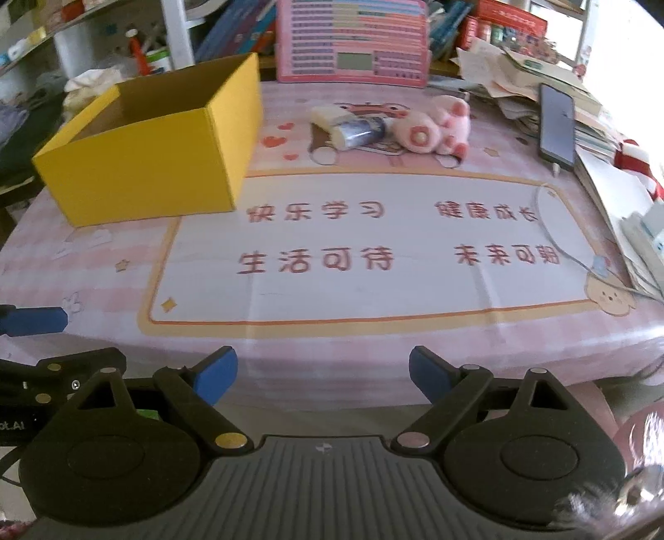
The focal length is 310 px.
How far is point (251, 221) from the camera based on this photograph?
11.89 inches

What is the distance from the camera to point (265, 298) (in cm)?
24.8

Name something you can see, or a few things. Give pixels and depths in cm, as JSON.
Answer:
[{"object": "plush pig", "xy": [432, 129], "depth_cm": 33.5}, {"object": "yellow box", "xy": [154, 137], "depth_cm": 22.9}, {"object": "pink tablecloth", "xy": [332, 345], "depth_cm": 22.4}, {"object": "tube", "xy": [353, 129], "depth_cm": 35.5}]

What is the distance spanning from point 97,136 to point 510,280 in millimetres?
417

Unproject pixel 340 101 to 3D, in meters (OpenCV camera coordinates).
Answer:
(0.035, -0.307, 0.485)

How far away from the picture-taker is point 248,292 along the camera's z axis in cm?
25.2

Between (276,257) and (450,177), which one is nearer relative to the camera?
(276,257)

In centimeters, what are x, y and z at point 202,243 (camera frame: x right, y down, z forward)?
(-11.4, -3.3, 28.6)

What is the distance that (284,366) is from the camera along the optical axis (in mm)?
220

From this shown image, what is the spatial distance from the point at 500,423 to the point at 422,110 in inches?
15.48

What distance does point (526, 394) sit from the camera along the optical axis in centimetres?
6.5

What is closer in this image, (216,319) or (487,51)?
(216,319)

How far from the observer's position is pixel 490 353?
0.701 feet

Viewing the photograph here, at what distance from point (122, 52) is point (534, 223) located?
1.048 meters

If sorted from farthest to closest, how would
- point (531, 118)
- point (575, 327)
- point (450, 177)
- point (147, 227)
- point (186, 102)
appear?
1. point (531, 118)
2. point (186, 102)
3. point (450, 177)
4. point (147, 227)
5. point (575, 327)

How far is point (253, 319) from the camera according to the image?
9.35 inches

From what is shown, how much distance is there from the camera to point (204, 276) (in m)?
0.263

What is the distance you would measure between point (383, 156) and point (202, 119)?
9.21 inches
